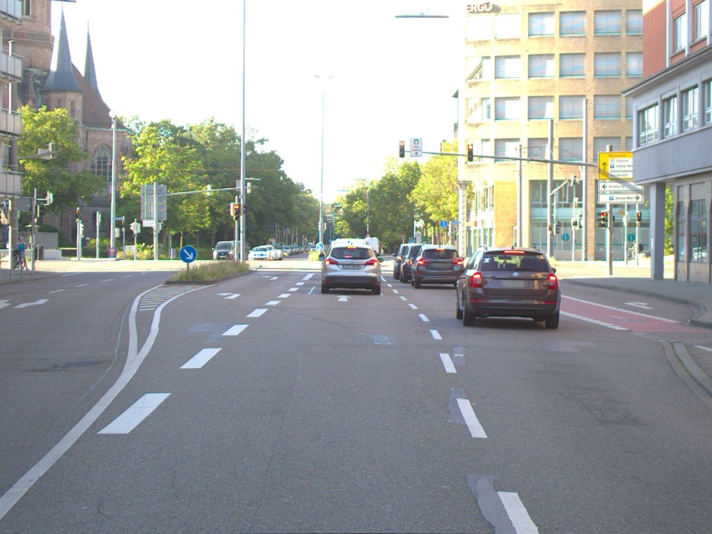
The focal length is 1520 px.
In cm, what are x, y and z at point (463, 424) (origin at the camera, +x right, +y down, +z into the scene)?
(93, 136, 1321)

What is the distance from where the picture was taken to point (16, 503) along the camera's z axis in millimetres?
9141

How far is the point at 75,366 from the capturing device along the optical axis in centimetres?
1853

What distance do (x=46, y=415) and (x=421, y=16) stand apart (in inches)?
1306

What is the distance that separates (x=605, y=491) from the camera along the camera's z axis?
9.81m

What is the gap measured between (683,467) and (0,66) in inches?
2499

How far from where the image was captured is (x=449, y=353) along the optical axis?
2059 centimetres

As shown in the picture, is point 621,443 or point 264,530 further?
point 621,443

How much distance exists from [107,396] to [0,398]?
1094mm

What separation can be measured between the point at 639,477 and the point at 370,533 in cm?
310

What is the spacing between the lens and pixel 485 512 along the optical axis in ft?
29.2

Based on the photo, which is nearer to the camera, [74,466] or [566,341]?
[74,466]

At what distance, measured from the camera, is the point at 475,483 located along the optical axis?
9.92m

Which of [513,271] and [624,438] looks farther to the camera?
[513,271]

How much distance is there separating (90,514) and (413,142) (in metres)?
65.1

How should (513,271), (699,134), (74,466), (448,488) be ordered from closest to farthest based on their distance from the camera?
(448,488), (74,466), (513,271), (699,134)

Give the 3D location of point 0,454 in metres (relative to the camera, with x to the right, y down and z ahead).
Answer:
(-2.65, 1.38, 11.34)

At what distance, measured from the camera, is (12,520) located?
28.4ft

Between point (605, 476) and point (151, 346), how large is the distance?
1196cm

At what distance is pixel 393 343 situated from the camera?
22270 mm

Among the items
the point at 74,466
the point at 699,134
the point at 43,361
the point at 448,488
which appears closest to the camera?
the point at 448,488

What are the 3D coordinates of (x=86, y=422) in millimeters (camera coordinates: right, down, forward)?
(-2303, 1324, 13003)

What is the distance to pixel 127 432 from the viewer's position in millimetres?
12386
